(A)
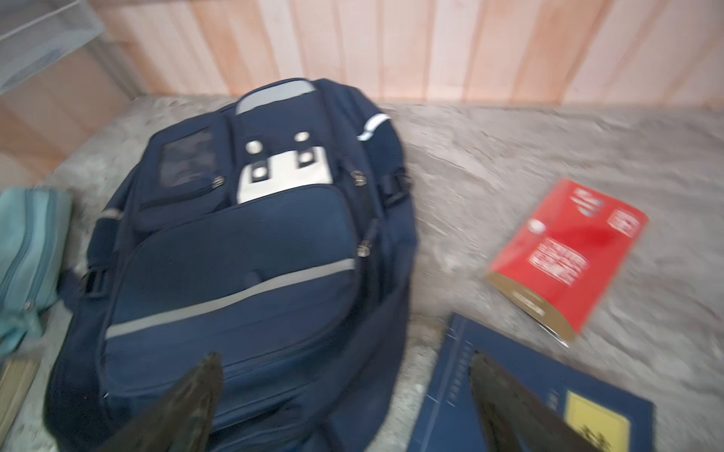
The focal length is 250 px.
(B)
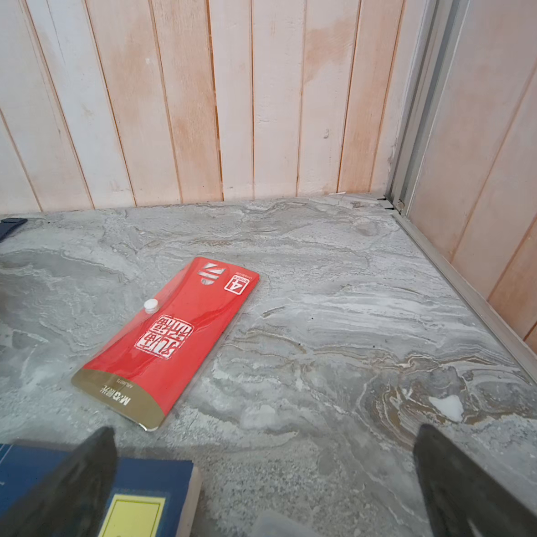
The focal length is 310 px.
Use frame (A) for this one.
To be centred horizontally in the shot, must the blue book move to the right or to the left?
left
